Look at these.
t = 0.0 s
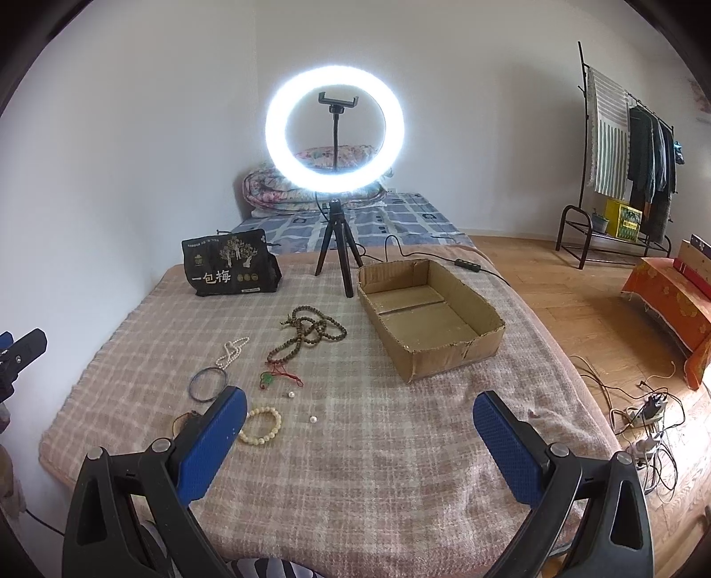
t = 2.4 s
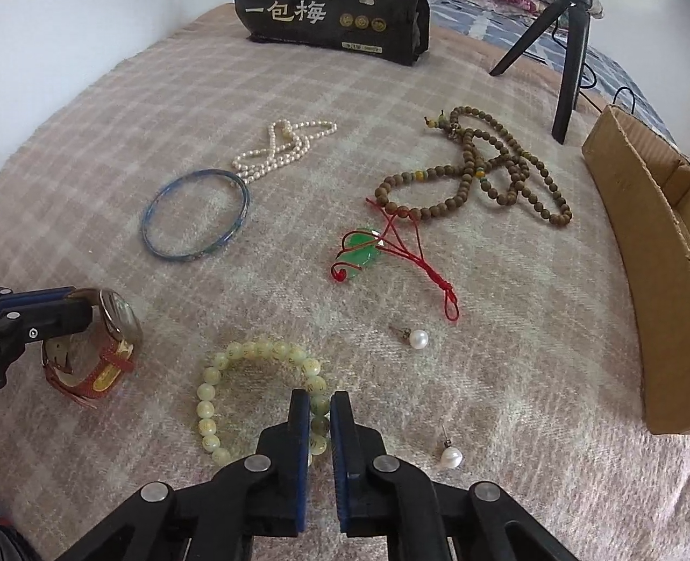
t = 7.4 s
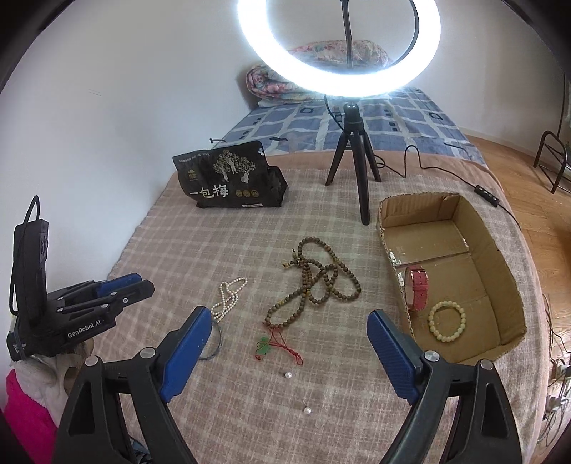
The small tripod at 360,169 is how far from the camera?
332 mm
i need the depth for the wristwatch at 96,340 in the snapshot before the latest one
138 mm
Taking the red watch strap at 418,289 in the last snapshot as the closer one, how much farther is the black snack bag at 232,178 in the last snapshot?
202 mm
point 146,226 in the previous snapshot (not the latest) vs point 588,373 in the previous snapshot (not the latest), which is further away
Point 146,226 in the previous snapshot (not the latest)
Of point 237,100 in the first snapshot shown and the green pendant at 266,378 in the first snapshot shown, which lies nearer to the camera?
The green pendant at 266,378 in the first snapshot shown
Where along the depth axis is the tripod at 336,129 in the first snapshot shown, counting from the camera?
431 mm
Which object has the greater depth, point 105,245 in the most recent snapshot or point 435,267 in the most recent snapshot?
Point 105,245 in the most recent snapshot
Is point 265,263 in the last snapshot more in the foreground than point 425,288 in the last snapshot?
No
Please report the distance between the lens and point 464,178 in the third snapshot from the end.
1647 mm
